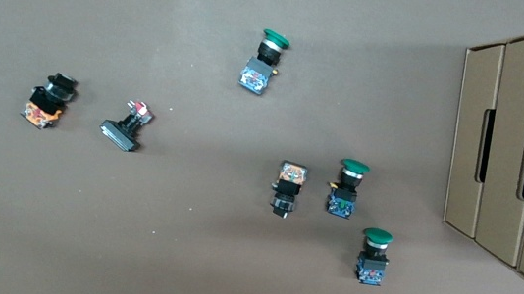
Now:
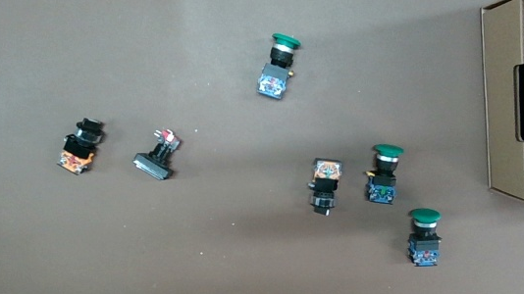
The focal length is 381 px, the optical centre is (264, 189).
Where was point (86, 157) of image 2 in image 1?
[53, 113]
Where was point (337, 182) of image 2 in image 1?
[299, 187]
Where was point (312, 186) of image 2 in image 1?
[275, 187]
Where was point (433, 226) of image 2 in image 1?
[383, 248]
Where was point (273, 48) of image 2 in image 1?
[262, 43]
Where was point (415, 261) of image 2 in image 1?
[360, 278]
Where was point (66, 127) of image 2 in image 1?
[37, 78]
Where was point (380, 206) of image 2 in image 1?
[337, 218]
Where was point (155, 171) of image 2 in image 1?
[121, 141]
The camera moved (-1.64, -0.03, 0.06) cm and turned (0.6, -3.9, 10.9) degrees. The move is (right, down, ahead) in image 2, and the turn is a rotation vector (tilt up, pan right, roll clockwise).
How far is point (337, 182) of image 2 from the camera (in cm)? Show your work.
Match in image 1: (299, 187)
Lens distortion: small
Corrected for the turn = (299, 187) rotated by (-0.6, 3.9, -10.9) degrees = (325, 182)
Disparity in x = 325 - 337 = -12 px
Pixels from centre = 325 - 264 = 61 px
Depth = (focal length * move right - pixels from centre * move ahead) / disparity = (381 * (-1.64) - 61 * 0.06) / (-12) = (-624.84 - 3.66) / (-12) = -628.5 / (-12) = 52.4 cm
